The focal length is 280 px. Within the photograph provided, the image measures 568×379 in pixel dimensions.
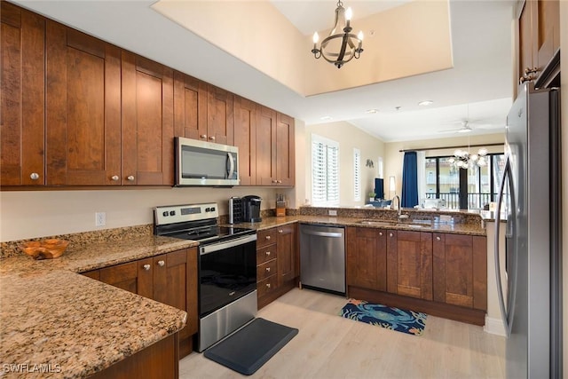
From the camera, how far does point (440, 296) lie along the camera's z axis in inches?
113

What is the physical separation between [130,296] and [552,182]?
5.28 feet

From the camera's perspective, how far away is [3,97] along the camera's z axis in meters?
1.54

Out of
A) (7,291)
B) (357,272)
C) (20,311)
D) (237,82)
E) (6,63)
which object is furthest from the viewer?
(357,272)

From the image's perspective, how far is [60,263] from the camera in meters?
1.64

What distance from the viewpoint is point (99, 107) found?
1.96 m

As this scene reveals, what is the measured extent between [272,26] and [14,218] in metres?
2.51

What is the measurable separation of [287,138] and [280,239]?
1.48 meters

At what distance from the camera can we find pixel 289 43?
9.48 ft

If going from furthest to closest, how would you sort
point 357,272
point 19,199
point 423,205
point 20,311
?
point 423,205 > point 357,272 > point 19,199 > point 20,311

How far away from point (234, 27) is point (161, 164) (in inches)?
48.5

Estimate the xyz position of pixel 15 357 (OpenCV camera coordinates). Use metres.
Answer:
(-0.67, 0.42, 0.71)

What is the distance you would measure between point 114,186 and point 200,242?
2.47ft

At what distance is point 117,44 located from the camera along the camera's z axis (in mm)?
2027

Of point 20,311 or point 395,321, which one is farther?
point 395,321

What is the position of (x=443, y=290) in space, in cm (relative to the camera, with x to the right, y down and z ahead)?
(160, 102, 286)

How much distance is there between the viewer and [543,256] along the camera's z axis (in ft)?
3.27

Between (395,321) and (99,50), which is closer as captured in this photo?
(99,50)

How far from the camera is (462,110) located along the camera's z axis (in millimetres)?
5641

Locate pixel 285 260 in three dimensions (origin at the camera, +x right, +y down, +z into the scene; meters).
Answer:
(0.02, 0.87, 3.46)

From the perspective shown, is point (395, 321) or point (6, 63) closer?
point (6, 63)

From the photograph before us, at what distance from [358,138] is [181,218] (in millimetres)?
5393

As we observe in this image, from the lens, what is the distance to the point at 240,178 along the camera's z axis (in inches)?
127
